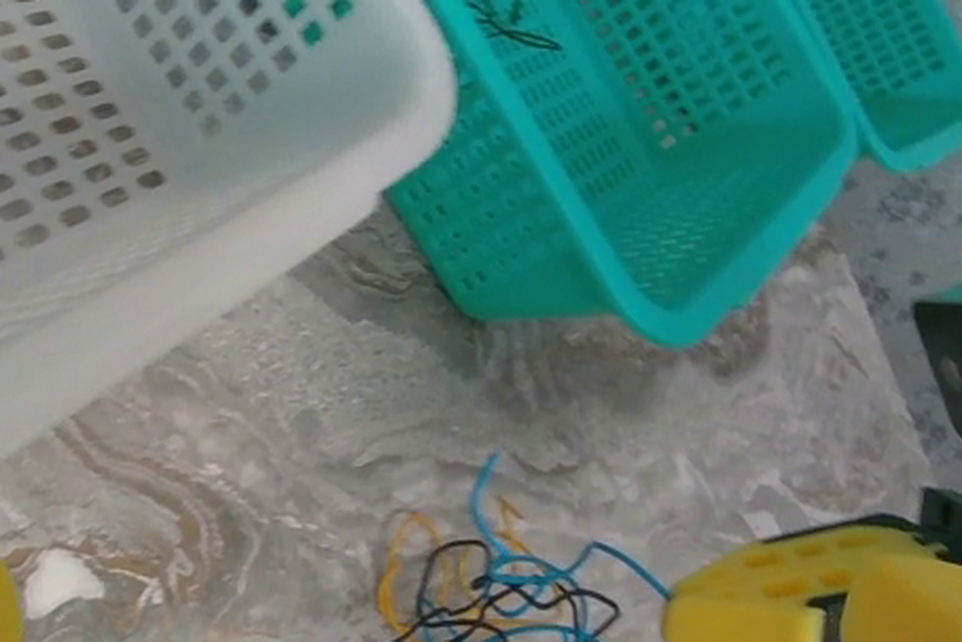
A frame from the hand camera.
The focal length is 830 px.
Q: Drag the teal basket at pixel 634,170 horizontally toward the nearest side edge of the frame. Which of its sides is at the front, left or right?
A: right
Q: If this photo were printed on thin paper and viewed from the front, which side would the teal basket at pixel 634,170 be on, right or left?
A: right
